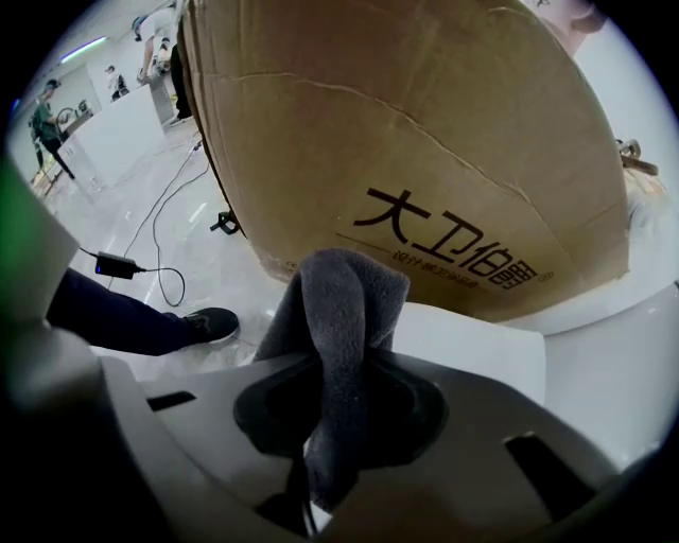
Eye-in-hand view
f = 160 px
How far away does the spot at pixel column 476, row 237 sit from the point where this was shot in centimeters? No need to be exact. Tell me briefly.
Answer:
The spot at pixel column 476, row 237 has a depth from the camera of 17 centimeters.
How far away does the spot at pixel column 480, row 367 sit from the point where this was shot in centimeters? No need to be exact. Tell me briefly.
Answer:
The spot at pixel column 480, row 367 has a depth from the camera of 14 centimeters.
How far away does the spot at pixel column 347, row 296 sit from the point where this was shot in centimeters? No need to be exact. Tell me briefly.
Answer:
The spot at pixel column 347, row 296 has a depth from the camera of 10 centimeters.
How far away does the spot at pixel column 378, row 258 sit from the point where this was shot in centimeters? No need to be exact. Tell me briefly.
Answer:
The spot at pixel column 378, row 258 has a depth from the camera of 26 centimeters.
How far away does the spot at pixel column 331, row 383 sit from the point where this was shot in centimeters? No need to be exact. Tell me briefly.
Answer:
The spot at pixel column 331, row 383 has a depth from the camera of 8 centimeters.
